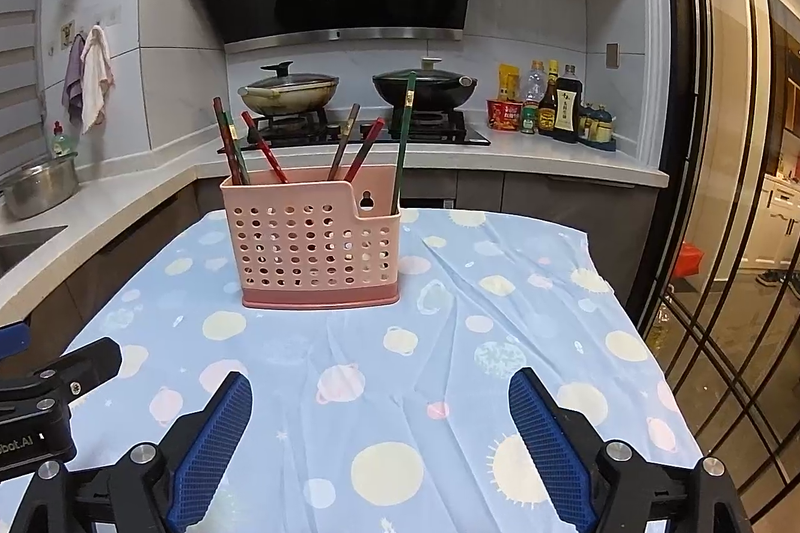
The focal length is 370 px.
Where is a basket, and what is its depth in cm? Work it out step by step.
Location: (313, 241)
Endpoints: (233, 241), (398, 235)
Size in the image = sqrt((398 - 233)^2 + (241 - 235)^2) = 165 px
Actual size: about 17.8 cm
Depth = focal length * actual size / size in the image = 370 * 17.8 / 165 = 39.9 cm
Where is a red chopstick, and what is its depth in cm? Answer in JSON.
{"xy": [377, 125], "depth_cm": 30.5}
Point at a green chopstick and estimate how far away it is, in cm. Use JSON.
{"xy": [403, 141], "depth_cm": 37.3}
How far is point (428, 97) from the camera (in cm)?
97.1
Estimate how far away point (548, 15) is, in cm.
108.2
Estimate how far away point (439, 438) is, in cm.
26.7
